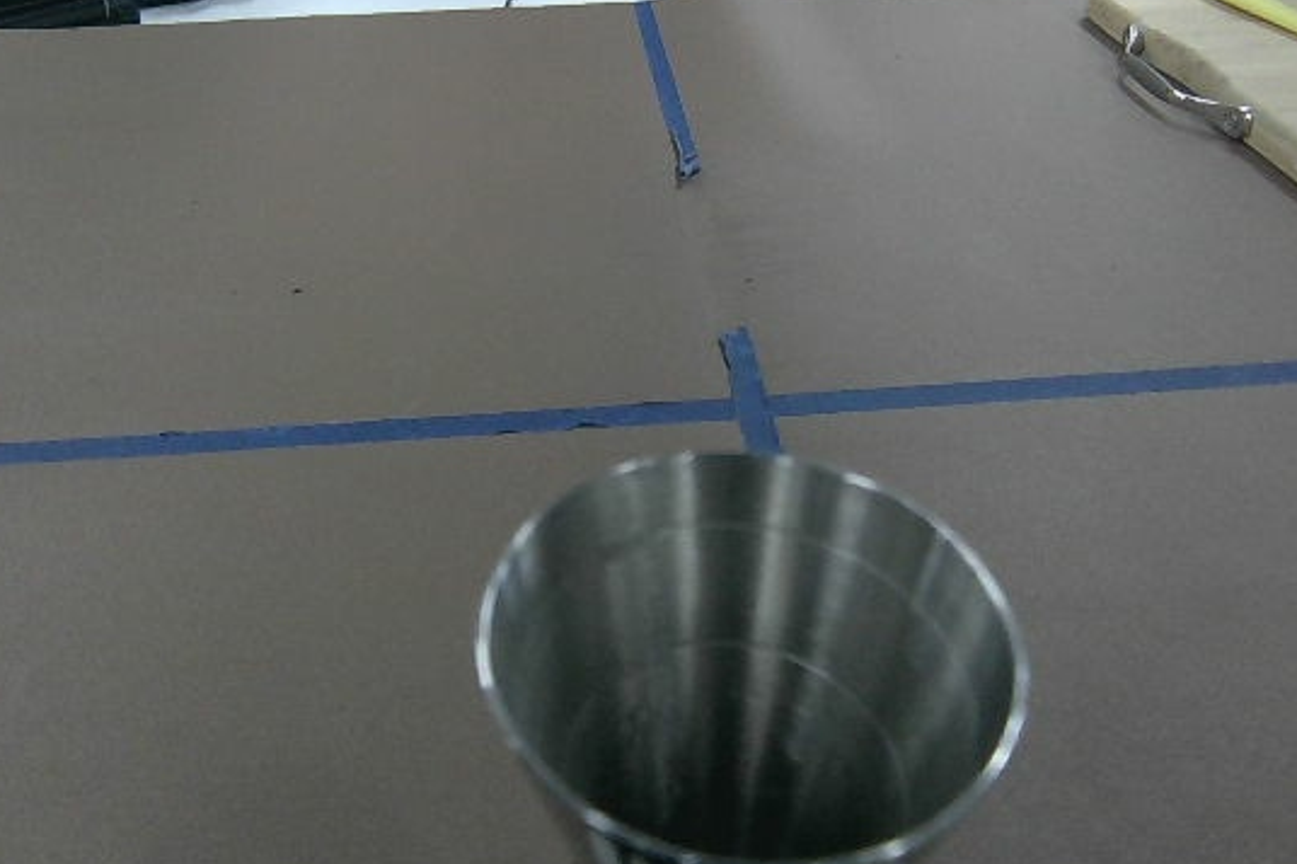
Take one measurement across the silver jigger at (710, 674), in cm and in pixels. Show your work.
Physical size ~ 6.8 cm
Edge pixels: (480, 674), (1027, 674)
Apparent size = 1027 - 480 = 547 px
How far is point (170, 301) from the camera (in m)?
0.388
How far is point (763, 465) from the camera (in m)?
0.166
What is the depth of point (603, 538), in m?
0.167
